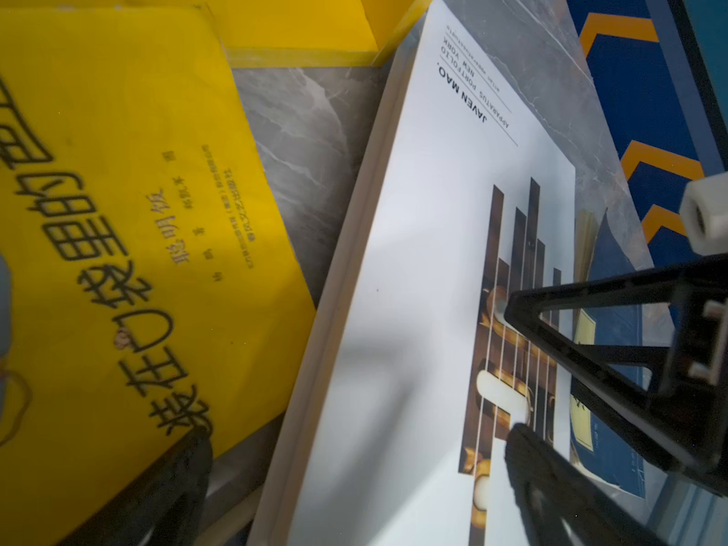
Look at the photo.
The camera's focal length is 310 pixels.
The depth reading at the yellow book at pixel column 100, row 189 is 10 centimetres.
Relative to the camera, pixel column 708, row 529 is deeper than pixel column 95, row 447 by 23 centimetres.
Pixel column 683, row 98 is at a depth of 35 centimetres.
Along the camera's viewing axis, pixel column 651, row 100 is 37 centimetres out.
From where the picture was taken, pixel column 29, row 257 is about 9 centimetres away.
